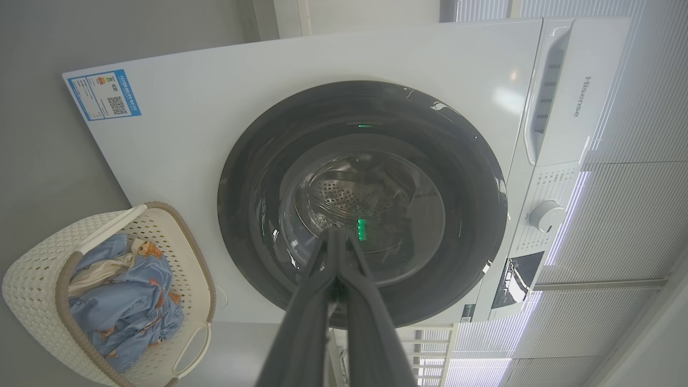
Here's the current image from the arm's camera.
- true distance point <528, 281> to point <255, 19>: 124 cm.
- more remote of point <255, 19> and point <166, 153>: Point <255, 19>.
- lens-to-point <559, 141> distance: 39 cm.
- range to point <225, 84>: 37 cm.
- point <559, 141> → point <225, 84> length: 51 cm.
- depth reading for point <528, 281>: 56 cm.
